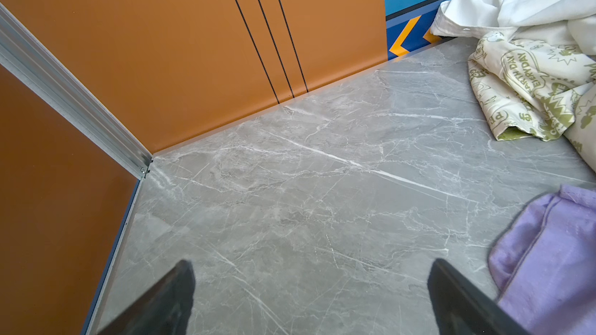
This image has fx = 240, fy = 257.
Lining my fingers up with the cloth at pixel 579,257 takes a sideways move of 24.0 centimetres right.
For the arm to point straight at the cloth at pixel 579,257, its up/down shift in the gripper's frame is 10.1 centimetres down.
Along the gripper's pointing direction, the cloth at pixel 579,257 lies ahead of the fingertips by 8.4 centimetres.
